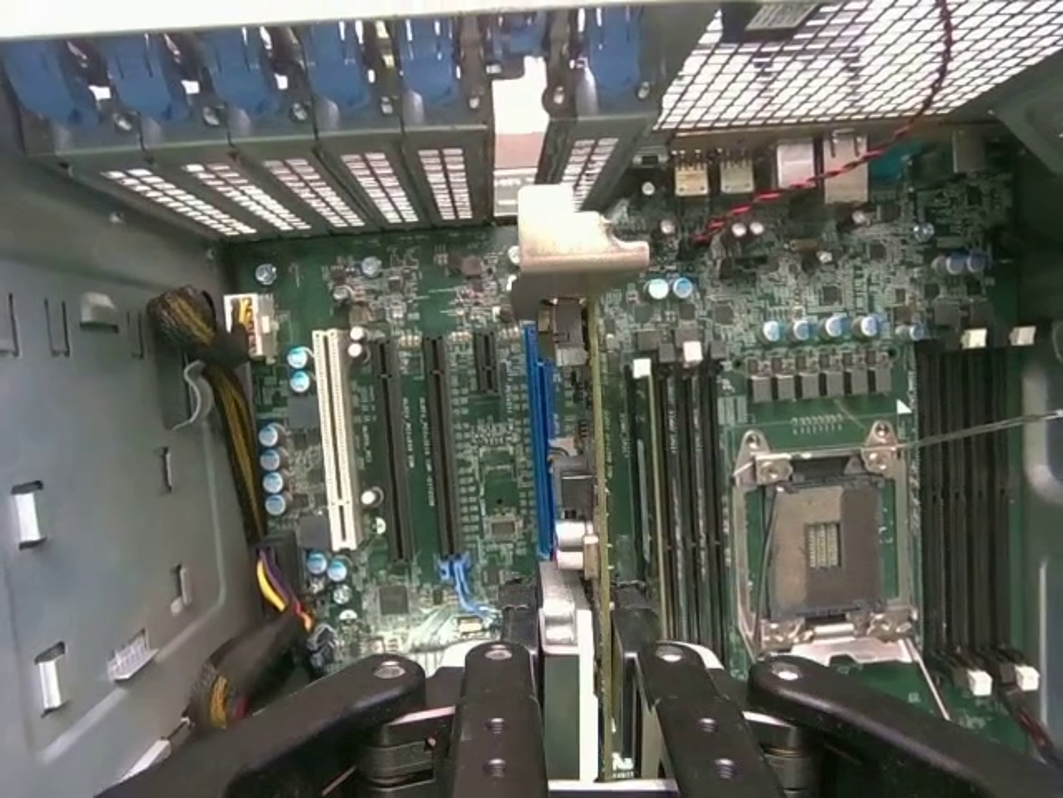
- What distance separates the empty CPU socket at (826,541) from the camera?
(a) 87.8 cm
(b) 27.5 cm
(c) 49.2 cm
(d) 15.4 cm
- b
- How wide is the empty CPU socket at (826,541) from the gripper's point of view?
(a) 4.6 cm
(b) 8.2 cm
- a
